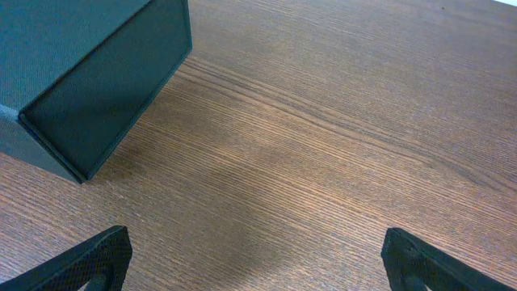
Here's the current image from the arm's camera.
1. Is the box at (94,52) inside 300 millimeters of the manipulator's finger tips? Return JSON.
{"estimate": true}
